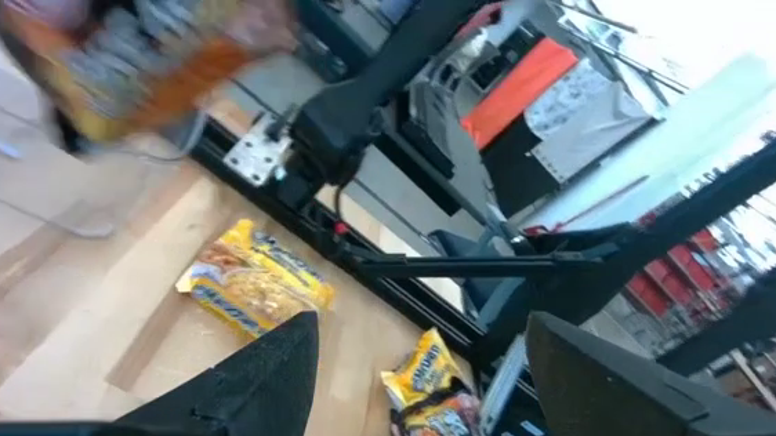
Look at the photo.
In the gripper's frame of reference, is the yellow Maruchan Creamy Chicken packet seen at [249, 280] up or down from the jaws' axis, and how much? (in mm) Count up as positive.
-104
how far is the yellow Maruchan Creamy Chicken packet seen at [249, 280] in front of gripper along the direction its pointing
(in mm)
270
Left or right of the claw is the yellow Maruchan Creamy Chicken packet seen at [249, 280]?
left
